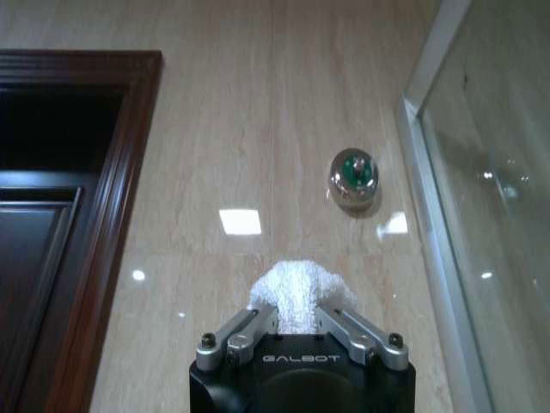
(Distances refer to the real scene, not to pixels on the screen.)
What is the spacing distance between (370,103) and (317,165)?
15.6cm

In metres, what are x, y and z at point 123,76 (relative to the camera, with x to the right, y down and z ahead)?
(-0.310, -0.204, 0.554)

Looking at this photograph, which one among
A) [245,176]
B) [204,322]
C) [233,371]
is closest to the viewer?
[233,371]

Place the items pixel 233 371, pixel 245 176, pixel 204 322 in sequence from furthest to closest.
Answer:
pixel 245 176 → pixel 204 322 → pixel 233 371

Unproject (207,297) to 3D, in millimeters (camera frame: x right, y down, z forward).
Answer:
(-103, 92, 406)

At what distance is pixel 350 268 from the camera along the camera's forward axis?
419 millimetres

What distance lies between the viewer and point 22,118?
547 mm

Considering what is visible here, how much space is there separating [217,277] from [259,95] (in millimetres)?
285

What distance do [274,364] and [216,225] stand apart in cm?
33.9

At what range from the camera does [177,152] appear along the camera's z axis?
50.2cm

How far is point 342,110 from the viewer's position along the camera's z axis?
535 mm

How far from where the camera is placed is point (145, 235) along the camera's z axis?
443 millimetres

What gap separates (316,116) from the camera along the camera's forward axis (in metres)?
0.53

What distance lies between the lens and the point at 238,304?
0.40 metres

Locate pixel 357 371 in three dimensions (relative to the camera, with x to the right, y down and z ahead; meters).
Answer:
(0.034, 0.052, 0.122)

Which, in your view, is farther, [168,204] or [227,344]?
[168,204]

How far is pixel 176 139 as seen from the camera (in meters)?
0.51

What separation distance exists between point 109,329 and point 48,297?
14.0cm

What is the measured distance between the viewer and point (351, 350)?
129mm

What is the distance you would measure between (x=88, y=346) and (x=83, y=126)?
0.35 metres

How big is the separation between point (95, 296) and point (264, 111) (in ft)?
1.18

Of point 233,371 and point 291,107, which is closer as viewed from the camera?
point 233,371

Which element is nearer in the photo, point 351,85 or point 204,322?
point 204,322
